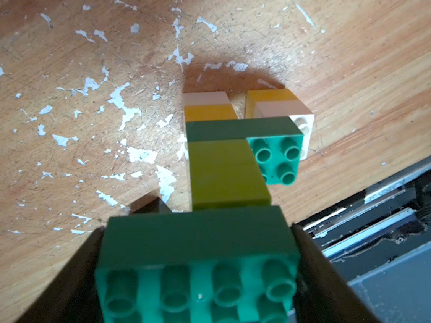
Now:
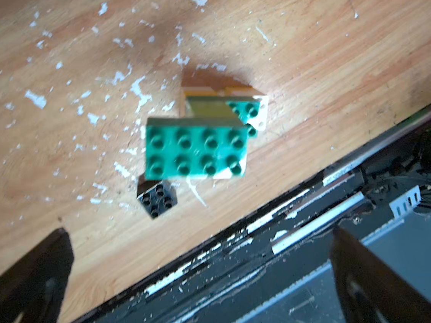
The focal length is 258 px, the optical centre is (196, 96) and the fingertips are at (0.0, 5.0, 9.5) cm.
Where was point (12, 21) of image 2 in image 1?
out of view
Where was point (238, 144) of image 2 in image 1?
[281, 290]
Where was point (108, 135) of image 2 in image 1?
[84, 159]
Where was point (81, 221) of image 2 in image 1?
[63, 252]
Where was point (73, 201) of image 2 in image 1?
[49, 232]
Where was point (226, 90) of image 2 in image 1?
[248, 99]
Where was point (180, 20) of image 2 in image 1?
out of view
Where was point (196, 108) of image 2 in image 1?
[202, 154]
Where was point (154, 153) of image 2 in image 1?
[116, 317]
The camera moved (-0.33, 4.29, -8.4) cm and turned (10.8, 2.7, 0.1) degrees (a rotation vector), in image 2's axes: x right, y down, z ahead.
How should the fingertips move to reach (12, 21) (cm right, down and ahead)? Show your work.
Same point in image 1: out of view, so can't triangulate
Estimated depth ~ 22.5 cm
Right of the camera ~ -16.1 cm
Down from the camera ~ -6.1 cm
From the fingertips = (right, down, depth) - fingertips = (-16.1, -6.1, 22.5) - (0.0, 5.0, 9.5) = (-16.1, -11.1, 13.0) cm
Between the fingers? no
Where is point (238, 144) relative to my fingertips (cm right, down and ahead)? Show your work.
Same point in image 1: (281, 290)
Lens distortion: small
Corrected for the turn = (281, 290) rotated by (-10.8, -2.7, -0.1) degrees = (283, 375)
Disparity in y = 375 - 144 = 231 px
Pixels from centre = 375 - 96 = 279 px
Depth = (focal length * move down - pixels from centre * move ahead) / disparity = (258 * 4.29 - 279 * (-8.4)) / 231 = (1106.82 - (-2343.6)) / 231 = 3450.42 / 231 = 14.9 cm
Right of the camera ~ 2.4 cm
Down from the camera ~ 2.6 cm
From the fingertips = (right, down, depth) - fingertips = (2.4, 2.6, 14.9) - (0.0, 5.0, 9.5) = (2.4, -2.4, 5.4) cm
Between the fingers? no
